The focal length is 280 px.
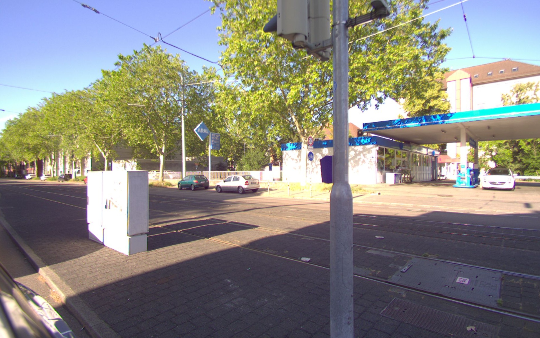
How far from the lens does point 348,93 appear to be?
1.80m

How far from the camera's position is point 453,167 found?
47.9 metres

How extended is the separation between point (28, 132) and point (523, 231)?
78.5 m

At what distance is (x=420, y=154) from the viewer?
110 feet

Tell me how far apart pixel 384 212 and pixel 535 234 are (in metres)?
4.17

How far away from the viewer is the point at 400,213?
31.1 feet

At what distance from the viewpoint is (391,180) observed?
77.1ft

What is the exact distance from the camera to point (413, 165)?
3128 centimetres

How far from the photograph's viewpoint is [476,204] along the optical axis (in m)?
12.5

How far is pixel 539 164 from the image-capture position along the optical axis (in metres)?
35.8

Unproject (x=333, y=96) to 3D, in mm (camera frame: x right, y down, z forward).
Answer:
(455, -463, 1878)

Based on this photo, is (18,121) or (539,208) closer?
(539,208)

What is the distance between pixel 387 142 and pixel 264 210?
18317 millimetres

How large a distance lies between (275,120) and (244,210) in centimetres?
1570

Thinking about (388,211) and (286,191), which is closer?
(388,211)

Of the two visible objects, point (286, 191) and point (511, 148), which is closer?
point (286, 191)

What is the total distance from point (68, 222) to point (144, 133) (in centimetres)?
2835

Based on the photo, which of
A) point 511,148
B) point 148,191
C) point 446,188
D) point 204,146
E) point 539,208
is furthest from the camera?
point 204,146

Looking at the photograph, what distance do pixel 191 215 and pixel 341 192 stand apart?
12314mm

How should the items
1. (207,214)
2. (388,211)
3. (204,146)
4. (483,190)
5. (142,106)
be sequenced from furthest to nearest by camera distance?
(204,146), (142,106), (483,190), (388,211), (207,214)

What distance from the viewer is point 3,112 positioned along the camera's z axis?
19.3 metres

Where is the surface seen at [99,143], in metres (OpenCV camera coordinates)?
(-25.54, -3.59, 43.07)

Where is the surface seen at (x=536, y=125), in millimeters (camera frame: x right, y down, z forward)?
(20312, -3073, 21036)
